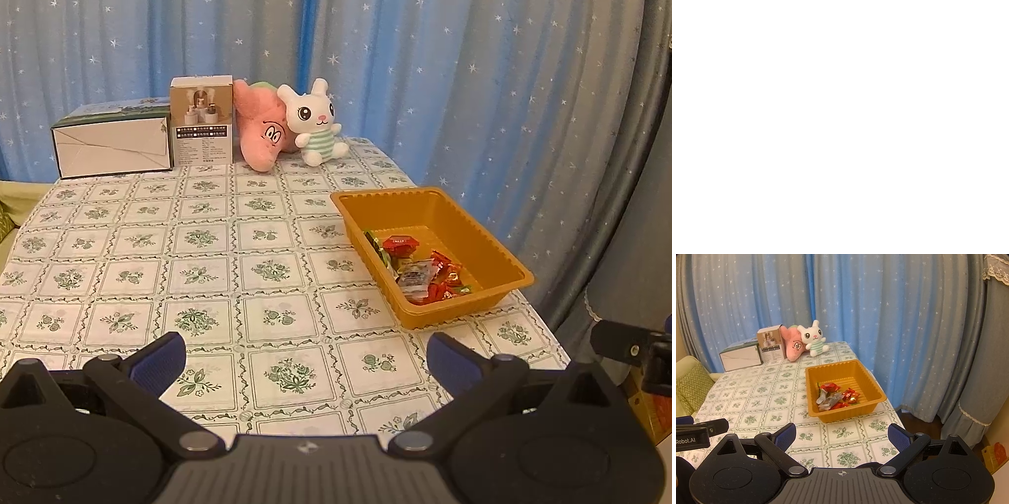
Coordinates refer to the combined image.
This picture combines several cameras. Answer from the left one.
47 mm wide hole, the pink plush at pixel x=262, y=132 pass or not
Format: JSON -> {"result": false}
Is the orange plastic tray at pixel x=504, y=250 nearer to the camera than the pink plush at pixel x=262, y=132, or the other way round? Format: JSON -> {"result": "orange plastic tray"}
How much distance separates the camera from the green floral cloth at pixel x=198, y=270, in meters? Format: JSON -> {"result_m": 0.510}
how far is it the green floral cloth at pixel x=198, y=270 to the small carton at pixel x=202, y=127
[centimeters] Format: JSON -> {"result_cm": 38.0}
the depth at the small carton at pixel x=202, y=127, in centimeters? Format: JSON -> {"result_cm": 74.4}
